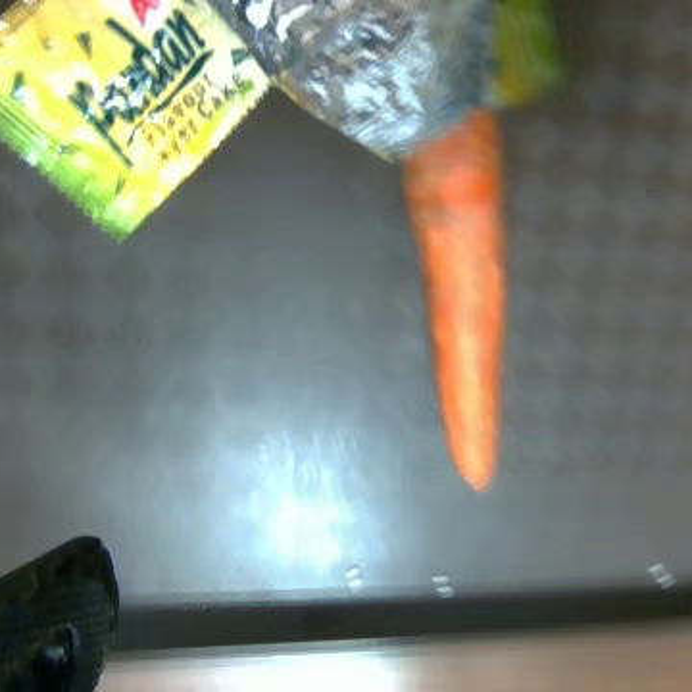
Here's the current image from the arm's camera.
sensor-to-carrot at (452, 172) distance = 168 mm
fingertip distance (the black tray at (154, 393)) = 130 mm
required vertical TCP shift to the carrot at (452, 172), wrist frame = 40 mm up
the carrot at (452, 172) lateral position vs fingertips = 13 mm to the right
